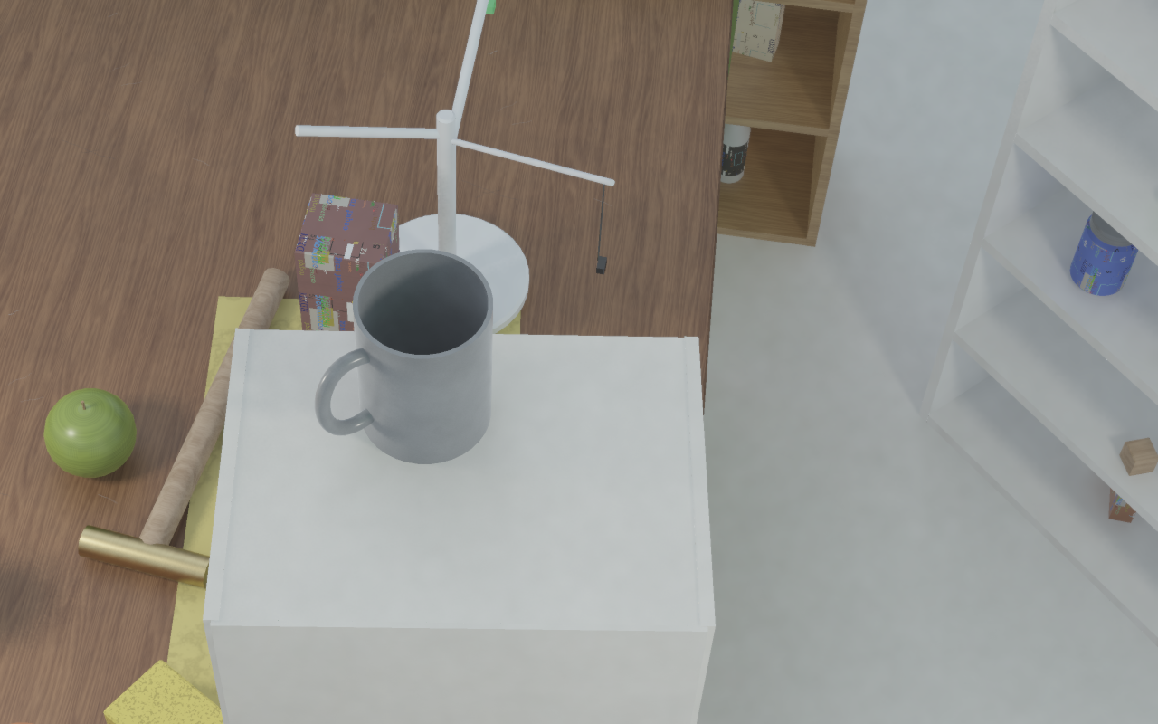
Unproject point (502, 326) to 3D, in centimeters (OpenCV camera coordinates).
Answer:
(-7.0, -3.3, 188.2)

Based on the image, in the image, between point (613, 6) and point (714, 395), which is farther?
point (714, 395)

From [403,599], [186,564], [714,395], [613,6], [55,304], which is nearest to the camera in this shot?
[403,599]

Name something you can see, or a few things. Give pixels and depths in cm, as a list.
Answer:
- mug [412, 387]: 124.1 cm

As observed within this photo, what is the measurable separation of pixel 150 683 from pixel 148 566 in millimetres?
121

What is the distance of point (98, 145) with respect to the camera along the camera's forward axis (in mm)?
2003

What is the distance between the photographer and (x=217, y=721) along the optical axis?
159.6cm

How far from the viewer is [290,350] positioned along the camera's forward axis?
135.6cm

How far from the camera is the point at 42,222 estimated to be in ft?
6.37

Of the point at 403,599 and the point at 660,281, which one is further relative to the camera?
the point at 660,281

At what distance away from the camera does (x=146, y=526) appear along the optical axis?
67.70 inches

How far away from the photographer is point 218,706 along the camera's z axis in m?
1.65

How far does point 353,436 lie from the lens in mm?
1317

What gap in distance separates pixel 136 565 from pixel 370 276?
21.68 inches

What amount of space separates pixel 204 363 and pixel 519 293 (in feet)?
0.96

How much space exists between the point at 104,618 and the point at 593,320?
1.698 ft

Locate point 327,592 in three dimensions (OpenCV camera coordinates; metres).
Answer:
(-0.152, 0.139, 1.247)

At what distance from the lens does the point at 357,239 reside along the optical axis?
1.68 meters
